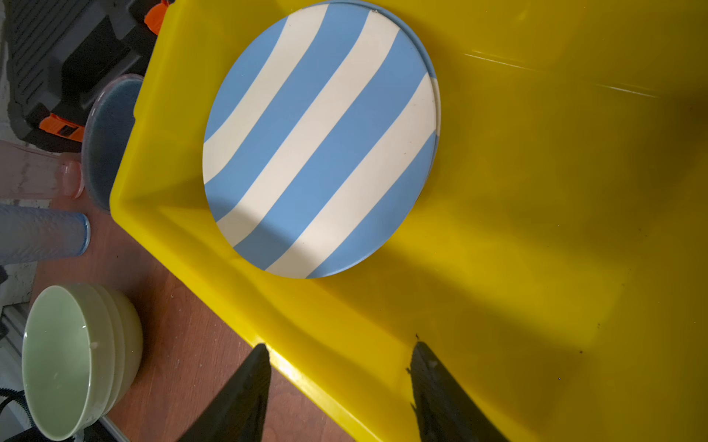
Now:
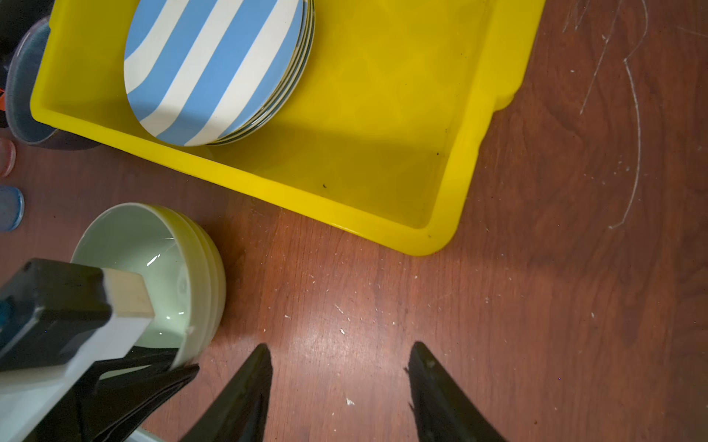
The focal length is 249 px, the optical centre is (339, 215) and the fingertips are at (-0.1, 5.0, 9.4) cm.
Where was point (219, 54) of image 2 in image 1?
[315, 165]
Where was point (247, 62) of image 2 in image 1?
[348, 186]
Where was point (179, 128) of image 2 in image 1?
[259, 242]
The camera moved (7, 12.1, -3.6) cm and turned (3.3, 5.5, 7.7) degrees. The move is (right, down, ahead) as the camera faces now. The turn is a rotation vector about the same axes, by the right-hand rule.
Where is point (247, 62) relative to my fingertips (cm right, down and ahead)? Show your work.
Match in image 1: (348, 186)
Lens distortion: small
With the camera's turn undone = (348, 186) rotated by (-3.3, -5.5, -7.7) degrees = (321, 201)
Parallax in y = 201 - 62 = 139 px
Pixels from centre = 201 - 215 = -14 px
Depth = (focal length * move down - pixels from centre * move ahead) / parallax = (249 * 12.1 - (-14) * (-3.6)) / 139 = (3012.9 - 50.4) / 139 = 2962.5 / 139 = 21.3 cm
Right of the camera: about -7.9 cm
Down from the camera: about -12.3 cm
Offset = (right, down, depth) - fingertips = (-7.9, -12.3, 21.3) - (-0.1, 5.0, 9.4) = (-7.8, -17.3, 11.9) cm
Between the fingers? no
